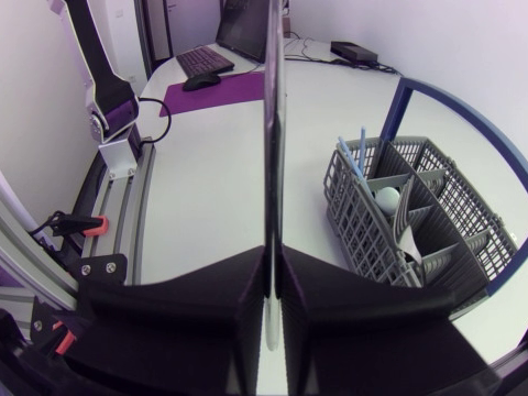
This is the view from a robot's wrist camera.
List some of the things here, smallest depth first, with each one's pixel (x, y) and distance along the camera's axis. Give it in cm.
gray plastic cutlery basket: [462, 244]; 17.8 cm
white ball: [387, 198]; 26.0 cm
black computer mouse: [204, 80]; 70.3 cm
purple mouse pad: [250, 86]; 71.5 cm
black keyboard: [200, 61]; 91.8 cm
black monitor: [242, 30]; 95.9 cm

